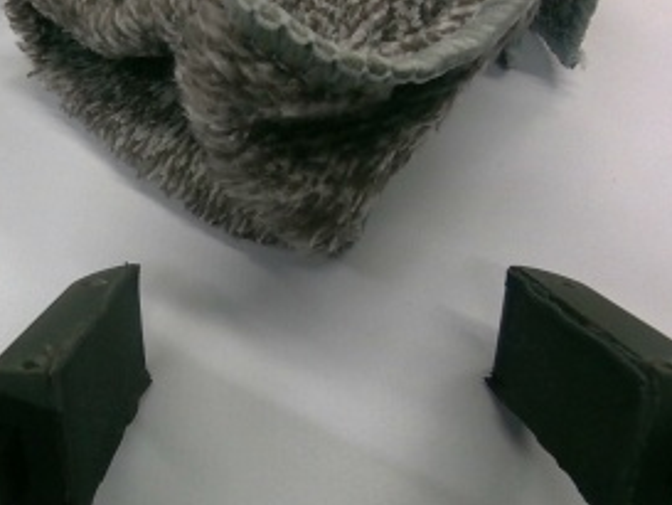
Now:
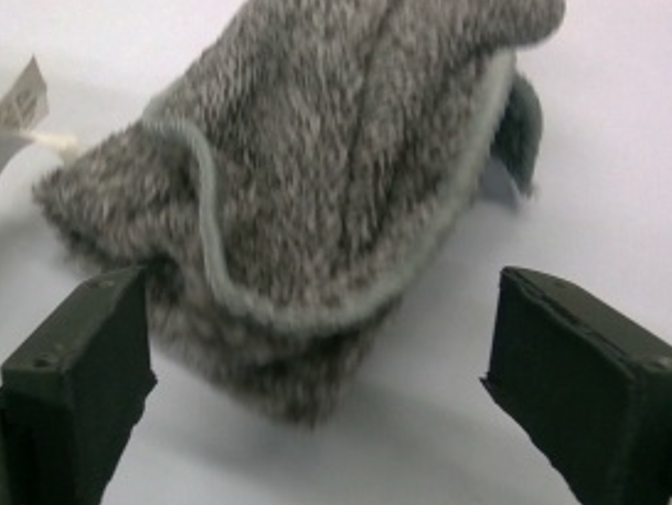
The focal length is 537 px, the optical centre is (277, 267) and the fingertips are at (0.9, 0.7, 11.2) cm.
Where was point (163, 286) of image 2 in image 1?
[148, 105]
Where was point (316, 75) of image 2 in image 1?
out of view
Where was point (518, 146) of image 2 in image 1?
[571, 4]
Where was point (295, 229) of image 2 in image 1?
out of view
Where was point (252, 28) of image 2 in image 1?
out of view
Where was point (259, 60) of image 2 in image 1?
out of view
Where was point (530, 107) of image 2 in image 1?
out of view
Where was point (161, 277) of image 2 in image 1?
[146, 95]
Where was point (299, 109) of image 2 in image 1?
out of view
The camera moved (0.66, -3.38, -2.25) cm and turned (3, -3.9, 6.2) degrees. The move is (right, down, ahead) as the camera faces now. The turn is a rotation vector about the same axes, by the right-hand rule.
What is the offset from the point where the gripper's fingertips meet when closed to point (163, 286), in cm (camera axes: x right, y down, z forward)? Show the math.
Same point in image 1: (148, 105)
Lens distortion: small
Corrected for the turn = (148, 105) rotated by (-3, 3.9, -6.2) degrees = (173, 150)
Disparity in y = 150 - 286 = -136 px
Pixels from centre = 150 - 267 = -117 px
Depth = (focal length * move down - pixels from centre * move ahead) / disparity = (537 * (-3.38) - (-117) * (-2.25)) / (-136) = (-1815.06 - 263.25) / (-136) = -2078.31 / (-136) = 15.3 cm
Right of the camera = (x - centre x) * depth / focal length = (163 - 277) * 15.3 / 537 = -3.2 cm
Down from the camera = (y - centre y) * depth / focal length = (286 - 267) * 15.3 / 537 = 0.5 cm
From the fingertips = (right, down, depth) - fingertips = (-3.2, 0.5, 15.3) - (0.9, 0.7, 11.2) = (-4.1, -0.2, 4.1) cm
If I closed now, would that point be between the fingertips? no
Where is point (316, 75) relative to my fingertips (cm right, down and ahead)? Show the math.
Same point in image 1: out of view, so can't triangulate
Depth: about 11.9 cm
Right of the camera = (x - centre x) * depth / focal length = (316 - 277) * 11.9 / 537 = 0.9 cm
Down from the camera = (y - centre y) * depth / focal length = (75 - 267) * 11.9 / 537 = -4.3 cm
From the fingertips = (right, down, depth) - fingertips = (0.9, -4.3, 11.9) - (0.9, 0.7, 11.2) = (0.0, -5.0, 0.7) cm
If I closed now, would that point be between the fingertips? no
